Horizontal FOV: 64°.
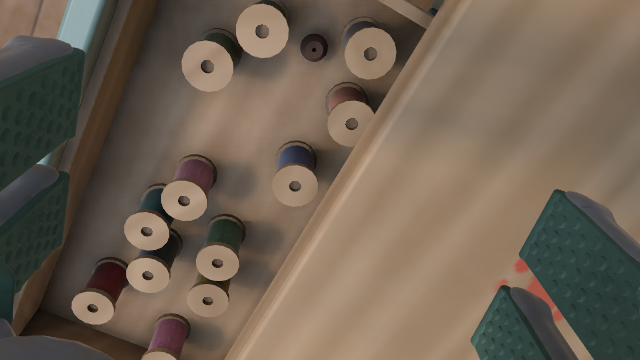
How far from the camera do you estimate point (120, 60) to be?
0.975ft

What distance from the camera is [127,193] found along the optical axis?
1.257 feet

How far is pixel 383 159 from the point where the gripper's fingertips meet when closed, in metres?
0.120

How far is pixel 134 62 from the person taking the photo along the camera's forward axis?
33.8 cm

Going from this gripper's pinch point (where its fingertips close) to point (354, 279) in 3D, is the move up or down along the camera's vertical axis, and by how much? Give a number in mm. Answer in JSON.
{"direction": "down", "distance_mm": 44}

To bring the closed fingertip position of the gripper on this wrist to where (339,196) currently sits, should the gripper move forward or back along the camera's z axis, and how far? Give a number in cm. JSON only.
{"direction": "forward", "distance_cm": 12.4}

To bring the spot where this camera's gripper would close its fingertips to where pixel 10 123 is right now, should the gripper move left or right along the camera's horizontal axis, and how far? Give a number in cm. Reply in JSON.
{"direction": "left", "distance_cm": 4.9}

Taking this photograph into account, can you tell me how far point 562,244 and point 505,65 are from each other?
4.97 inches

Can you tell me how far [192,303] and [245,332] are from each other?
84mm

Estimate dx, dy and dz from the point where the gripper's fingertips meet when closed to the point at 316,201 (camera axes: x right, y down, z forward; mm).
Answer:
(1, 7, 261)

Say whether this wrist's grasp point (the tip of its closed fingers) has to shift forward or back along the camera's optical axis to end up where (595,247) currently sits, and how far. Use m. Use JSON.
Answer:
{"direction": "back", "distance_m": 0.021}

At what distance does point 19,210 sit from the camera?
0.341 ft

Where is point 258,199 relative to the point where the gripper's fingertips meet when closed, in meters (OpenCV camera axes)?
(-0.043, 0.006, 0.259)

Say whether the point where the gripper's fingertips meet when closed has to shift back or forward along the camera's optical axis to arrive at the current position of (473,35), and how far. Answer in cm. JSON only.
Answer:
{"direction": "forward", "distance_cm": 9.0}

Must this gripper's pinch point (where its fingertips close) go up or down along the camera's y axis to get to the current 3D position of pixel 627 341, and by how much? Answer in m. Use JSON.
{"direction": "down", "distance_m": 0.021}

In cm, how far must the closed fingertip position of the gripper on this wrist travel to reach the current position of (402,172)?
12.5

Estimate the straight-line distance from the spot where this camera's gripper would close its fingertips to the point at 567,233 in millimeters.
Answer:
61

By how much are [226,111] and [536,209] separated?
209 millimetres

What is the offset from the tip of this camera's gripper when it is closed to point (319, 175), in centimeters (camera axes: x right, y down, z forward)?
(0.3, -1.2, 25.2)

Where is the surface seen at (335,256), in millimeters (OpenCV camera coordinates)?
(8, 39, 265)
